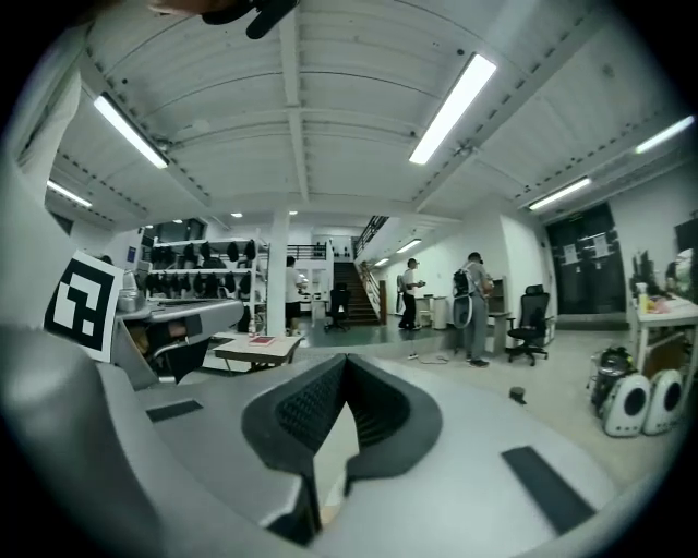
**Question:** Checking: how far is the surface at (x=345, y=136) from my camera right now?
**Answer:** Approx. 1.54 m.

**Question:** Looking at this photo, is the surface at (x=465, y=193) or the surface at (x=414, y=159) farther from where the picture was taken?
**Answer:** The surface at (x=465, y=193).

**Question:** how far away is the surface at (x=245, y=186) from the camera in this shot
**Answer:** Approx. 2.22 m.

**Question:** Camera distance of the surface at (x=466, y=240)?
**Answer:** Approx. 2.98 m.

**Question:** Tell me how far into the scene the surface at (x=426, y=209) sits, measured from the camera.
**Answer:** Approx. 2.97 m.

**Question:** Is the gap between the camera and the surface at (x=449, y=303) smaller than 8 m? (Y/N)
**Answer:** Y.

